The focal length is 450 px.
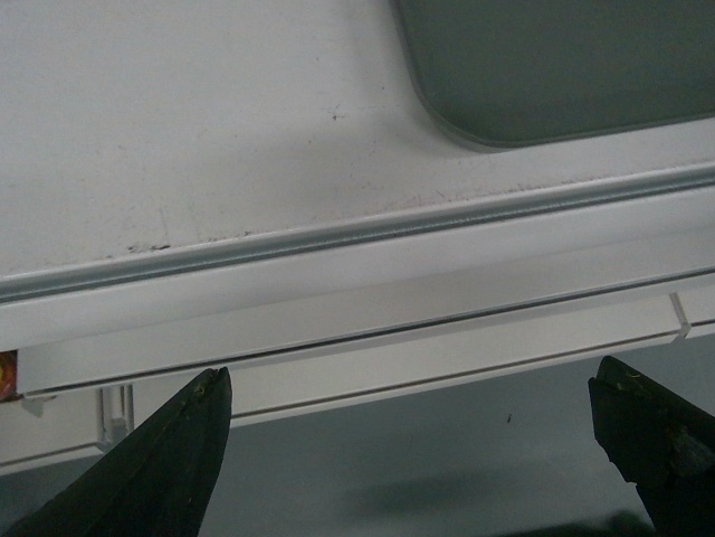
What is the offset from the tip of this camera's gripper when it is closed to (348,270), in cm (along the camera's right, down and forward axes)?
(-1.6, -2.6, 7.3)

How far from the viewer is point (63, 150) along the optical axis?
16.5 centimetres

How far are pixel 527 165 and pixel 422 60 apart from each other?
56 mm

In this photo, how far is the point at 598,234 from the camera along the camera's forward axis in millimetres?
179

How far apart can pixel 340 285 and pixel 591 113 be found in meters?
0.117

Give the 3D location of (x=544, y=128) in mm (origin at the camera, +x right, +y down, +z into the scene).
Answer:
(66, -56, 167)

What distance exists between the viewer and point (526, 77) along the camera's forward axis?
0.173 meters

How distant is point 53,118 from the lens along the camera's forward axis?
168 millimetres

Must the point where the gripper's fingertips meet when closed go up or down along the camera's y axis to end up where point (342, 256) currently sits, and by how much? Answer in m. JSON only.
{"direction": "up", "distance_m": 0.031}

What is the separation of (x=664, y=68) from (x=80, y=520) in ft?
0.740

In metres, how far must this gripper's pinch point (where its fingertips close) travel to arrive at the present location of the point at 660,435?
0.049

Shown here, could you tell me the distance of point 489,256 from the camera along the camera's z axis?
0.591 ft

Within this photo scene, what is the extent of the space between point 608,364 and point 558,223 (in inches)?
3.42

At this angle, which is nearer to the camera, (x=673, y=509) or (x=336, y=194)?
(x=673, y=509)

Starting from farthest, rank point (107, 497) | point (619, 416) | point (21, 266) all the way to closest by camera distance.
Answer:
point (21, 266) > point (619, 416) > point (107, 497)

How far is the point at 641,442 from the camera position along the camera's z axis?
8.6 centimetres

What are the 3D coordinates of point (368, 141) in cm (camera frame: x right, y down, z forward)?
(0.0, -5.1, 16.7)

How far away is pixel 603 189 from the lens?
0.168 meters

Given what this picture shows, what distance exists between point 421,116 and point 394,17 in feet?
0.151

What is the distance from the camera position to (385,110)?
17.1 cm

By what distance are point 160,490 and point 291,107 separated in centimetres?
13.8

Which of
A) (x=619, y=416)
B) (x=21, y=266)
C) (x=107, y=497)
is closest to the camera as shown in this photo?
(x=107, y=497)

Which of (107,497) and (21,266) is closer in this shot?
(107,497)

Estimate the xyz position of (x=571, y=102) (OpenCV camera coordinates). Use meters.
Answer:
(0.078, -0.067, 0.172)

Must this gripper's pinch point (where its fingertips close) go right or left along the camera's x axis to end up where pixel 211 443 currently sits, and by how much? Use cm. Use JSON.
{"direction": "left", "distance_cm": 4.0}

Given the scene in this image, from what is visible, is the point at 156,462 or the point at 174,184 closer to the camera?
the point at 156,462

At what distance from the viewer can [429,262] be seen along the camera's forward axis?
17.7 cm
